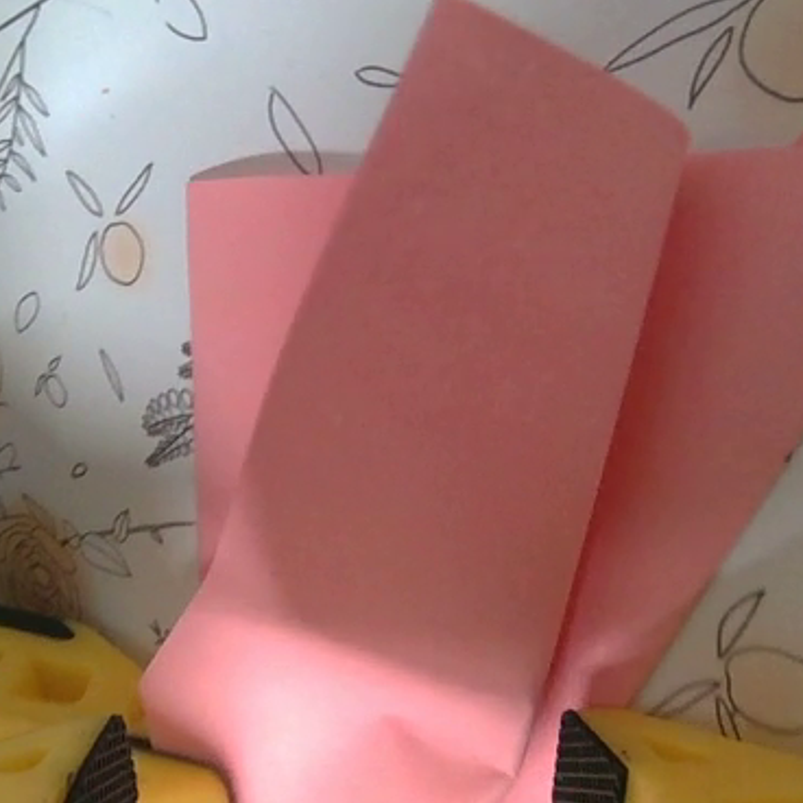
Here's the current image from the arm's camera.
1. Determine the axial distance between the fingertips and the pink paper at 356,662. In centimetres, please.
1.0 centimetres
